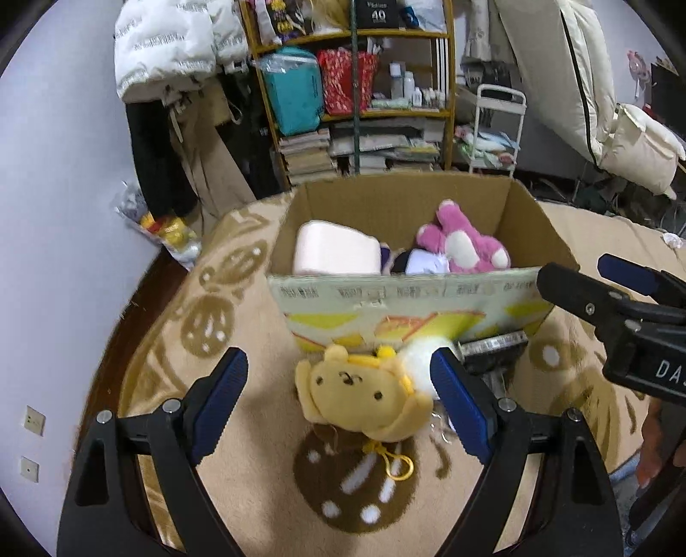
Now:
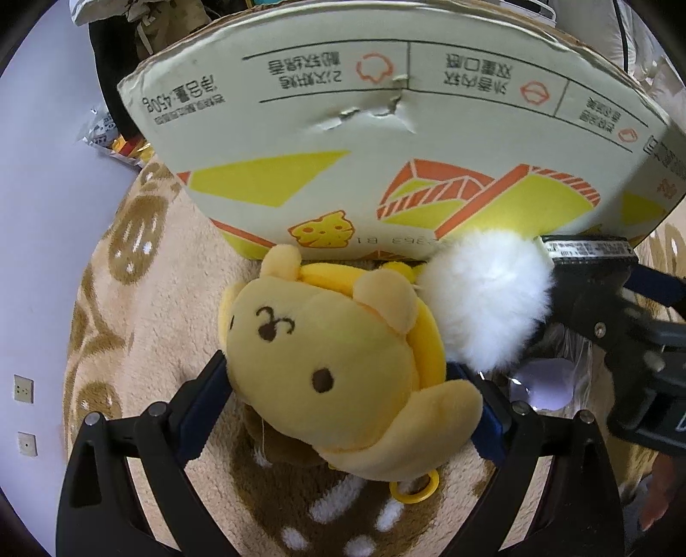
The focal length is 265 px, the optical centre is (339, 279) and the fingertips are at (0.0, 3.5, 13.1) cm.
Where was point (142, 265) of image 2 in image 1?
[216, 347]
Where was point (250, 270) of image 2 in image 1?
[306, 356]
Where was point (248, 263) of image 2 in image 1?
[303, 353]
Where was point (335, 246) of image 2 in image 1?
[354, 346]
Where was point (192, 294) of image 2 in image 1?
[265, 368]
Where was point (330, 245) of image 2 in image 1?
[351, 345]
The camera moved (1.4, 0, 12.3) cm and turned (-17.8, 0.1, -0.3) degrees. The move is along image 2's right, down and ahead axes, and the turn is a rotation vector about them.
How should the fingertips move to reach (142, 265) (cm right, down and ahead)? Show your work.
Same point in image 1: (216, 347)
Lens distortion: too large to triangulate
Estimated depth ≈ 17.1 cm
Right of the camera ≈ -16.0 cm
Down from the camera ≈ -1.1 cm
Offset = (right, down, depth) - fingertips = (-16.0, -1.1, 17.1) - (0.0, 3.5, 13.1) = (-16.0, -4.6, 4.0) cm
Would the fingertips close on that exact spot? no
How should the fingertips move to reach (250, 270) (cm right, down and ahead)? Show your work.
Same point in image 1: (306, 356)
Lens distortion: small
Corrected for the turn = (306, 356) rotated by (17.8, -0.1, 0.3) degrees = (307, 271)
Disparity in x = 307 - 250 = 57 px
Pixels from centre = 307 - 339 = -32 px
Depth = (focal length · move right - pixels from centre · move ahead) / disparity = (265 · 1.4 - (-32) · 12.3) / 57 = (371 - (-393.6)) / 57 = 764.6 / 57 = 13.4 cm
Right of the camera ≈ -4.7 cm
Down from the camera ≈ -0.5 cm
Offset = (right, down, depth) - fingertips = (-4.7, -0.5, 13.4) - (0.0, 3.5, 13.1) = (-4.7, -4.0, 0.3) cm
Would the fingertips close on that exact spot? no
